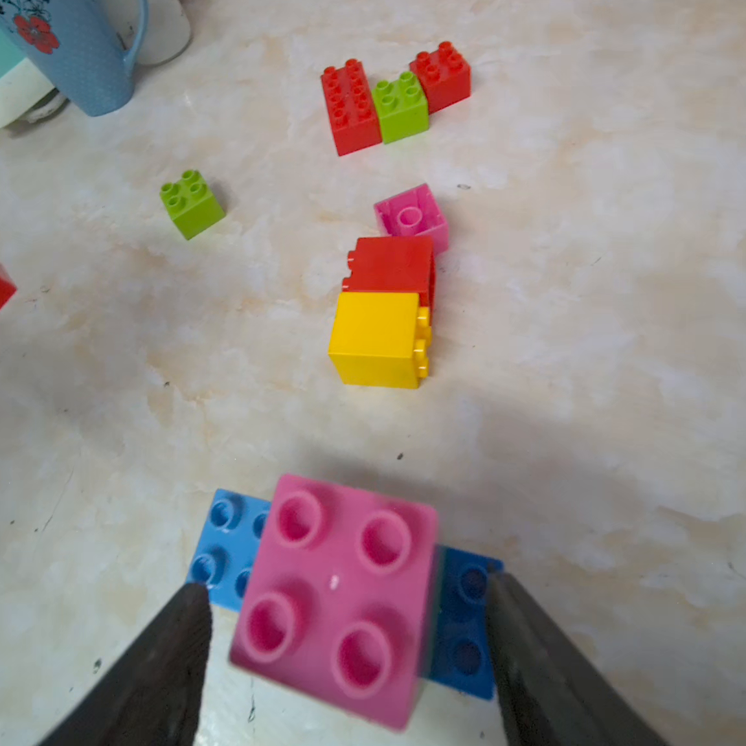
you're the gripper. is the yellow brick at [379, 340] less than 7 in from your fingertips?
yes
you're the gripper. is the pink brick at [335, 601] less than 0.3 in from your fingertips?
no
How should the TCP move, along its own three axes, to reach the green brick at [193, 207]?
left 4.1 in, up 1.6 in, forward 9.2 in
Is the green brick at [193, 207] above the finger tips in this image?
yes
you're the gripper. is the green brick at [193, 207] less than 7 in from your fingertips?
no
